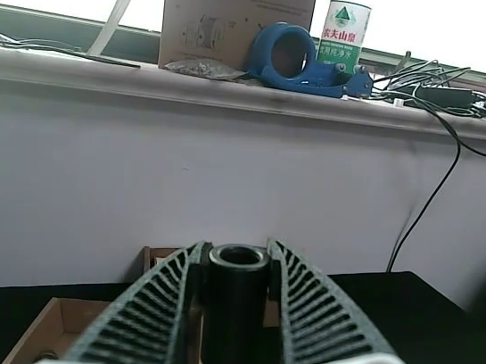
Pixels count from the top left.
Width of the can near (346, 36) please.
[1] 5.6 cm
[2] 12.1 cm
1
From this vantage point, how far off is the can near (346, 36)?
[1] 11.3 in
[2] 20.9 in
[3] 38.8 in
2
